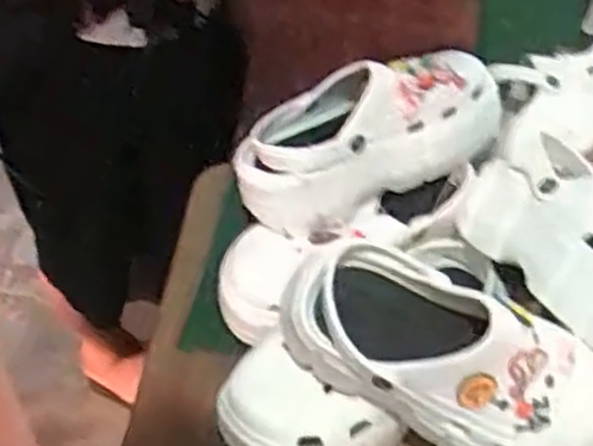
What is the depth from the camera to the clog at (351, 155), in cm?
74.0
